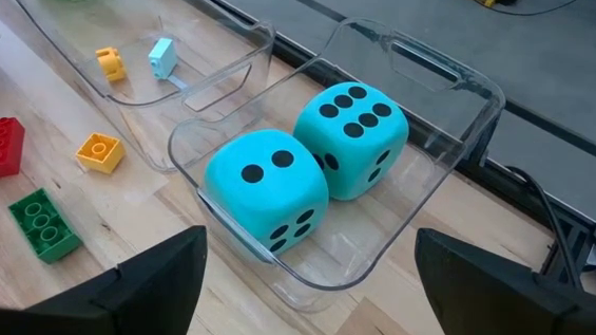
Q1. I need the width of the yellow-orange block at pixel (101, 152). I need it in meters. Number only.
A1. 0.039

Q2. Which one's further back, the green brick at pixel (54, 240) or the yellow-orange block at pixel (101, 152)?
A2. yellow-orange block

